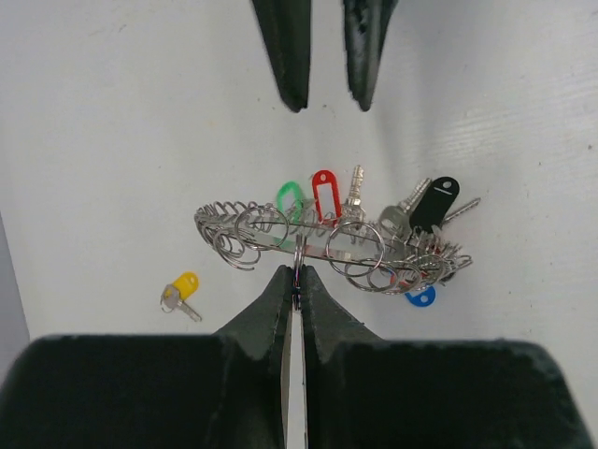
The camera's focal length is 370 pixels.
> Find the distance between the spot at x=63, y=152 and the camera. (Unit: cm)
43.7 cm
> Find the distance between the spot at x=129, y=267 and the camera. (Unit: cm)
41.7 cm
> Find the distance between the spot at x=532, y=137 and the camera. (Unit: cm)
25.1 cm
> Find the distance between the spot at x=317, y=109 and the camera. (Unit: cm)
30.8 cm
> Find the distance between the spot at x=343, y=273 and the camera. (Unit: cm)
31.4 cm
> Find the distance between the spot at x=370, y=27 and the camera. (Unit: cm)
8.7 cm
